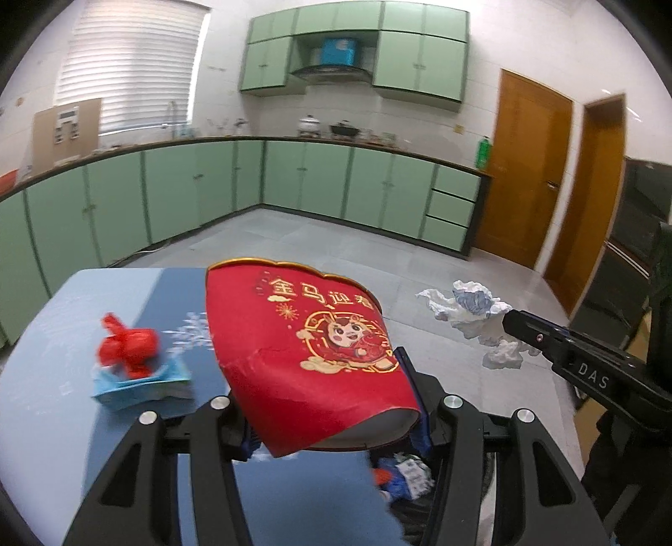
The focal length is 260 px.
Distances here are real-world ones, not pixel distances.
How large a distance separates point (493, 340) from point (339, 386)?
0.161 m

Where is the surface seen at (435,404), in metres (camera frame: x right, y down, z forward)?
(0.034, 0.041, 0.077)

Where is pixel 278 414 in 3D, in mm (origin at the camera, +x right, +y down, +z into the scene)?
(-16, 36, 65)

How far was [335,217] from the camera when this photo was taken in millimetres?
2338

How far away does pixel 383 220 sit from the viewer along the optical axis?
2.178 metres

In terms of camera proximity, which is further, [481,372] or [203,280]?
[481,372]

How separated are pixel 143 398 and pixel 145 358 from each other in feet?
0.175

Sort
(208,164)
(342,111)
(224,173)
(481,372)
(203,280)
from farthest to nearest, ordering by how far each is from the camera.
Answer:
1. (342,111)
2. (224,173)
3. (208,164)
4. (481,372)
5. (203,280)

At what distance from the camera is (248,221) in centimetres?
220.6

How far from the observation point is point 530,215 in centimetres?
200.6

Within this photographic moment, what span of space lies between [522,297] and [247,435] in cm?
211.0

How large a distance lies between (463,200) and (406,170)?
0.521 m

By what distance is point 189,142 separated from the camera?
1.442m

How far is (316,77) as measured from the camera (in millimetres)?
1993

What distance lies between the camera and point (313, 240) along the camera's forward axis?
6.438 feet

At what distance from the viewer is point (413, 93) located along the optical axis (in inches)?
64.82

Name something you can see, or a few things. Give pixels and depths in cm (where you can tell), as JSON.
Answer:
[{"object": "blue table", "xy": [51, 420]}, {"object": "red paper cup", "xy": [307, 353], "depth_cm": 7.7}, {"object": "light blue packet", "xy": [139, 387], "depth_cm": 18.0}, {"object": "red crumpled bag", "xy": [130, 345], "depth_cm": 22.0}]

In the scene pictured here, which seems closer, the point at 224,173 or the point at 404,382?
the point at 404,382
